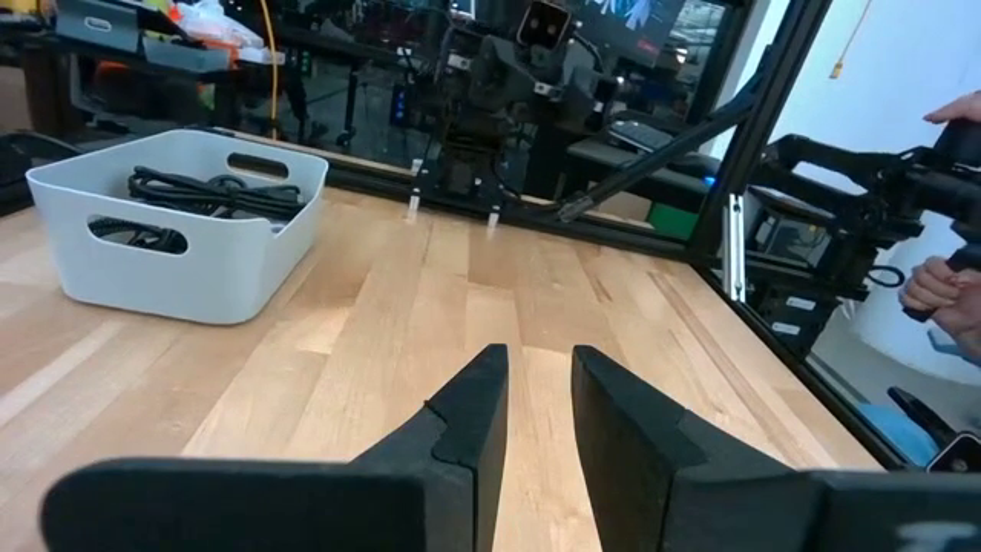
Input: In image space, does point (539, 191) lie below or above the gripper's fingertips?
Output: Above.
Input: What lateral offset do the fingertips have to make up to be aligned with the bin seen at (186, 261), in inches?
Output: Left by 8 in.
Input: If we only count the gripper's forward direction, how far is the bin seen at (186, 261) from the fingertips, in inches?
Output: 8 in.
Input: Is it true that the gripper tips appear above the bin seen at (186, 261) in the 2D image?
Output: No.
